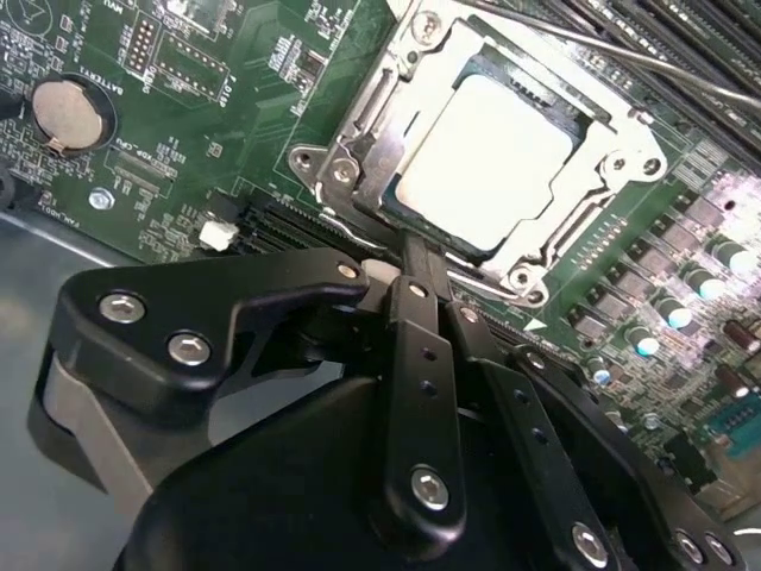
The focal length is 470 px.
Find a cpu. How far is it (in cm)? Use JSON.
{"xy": [482, 161], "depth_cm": 14.1}
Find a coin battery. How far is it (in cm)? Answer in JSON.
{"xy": [71, 113], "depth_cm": 13.9}
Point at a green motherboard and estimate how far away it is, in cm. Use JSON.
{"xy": [192, 107], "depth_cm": 14.3}
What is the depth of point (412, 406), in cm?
7.7
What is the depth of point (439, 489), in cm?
6.4
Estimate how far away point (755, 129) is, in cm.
14.0
